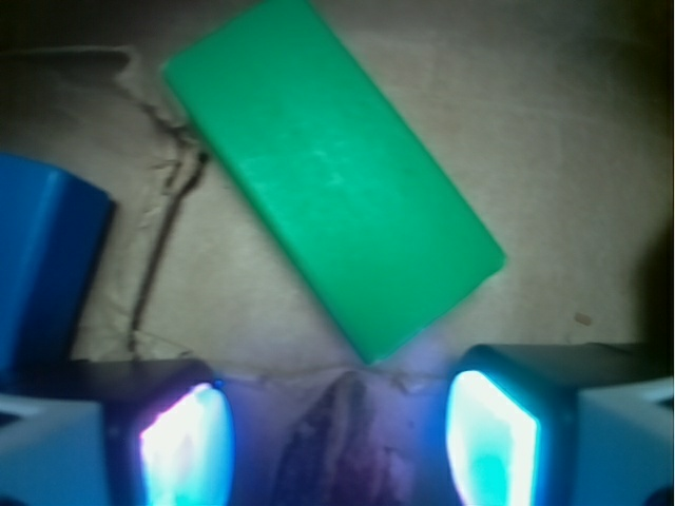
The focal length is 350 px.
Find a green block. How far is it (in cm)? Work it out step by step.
Pixel: (366, 215)
Edge pixels: (228, 24), (440, 316)
Apparent size = √((440 - 228)² + (316 - 24)²) = 361 px
Physical size ≈ 6.2 cm
Distance = focal length × physical size / apparent size = 350 × 6.2 / 361 = 6.0 cm
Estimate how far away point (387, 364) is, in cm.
6.7
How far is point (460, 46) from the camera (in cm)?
7.4
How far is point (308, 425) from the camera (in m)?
0.065
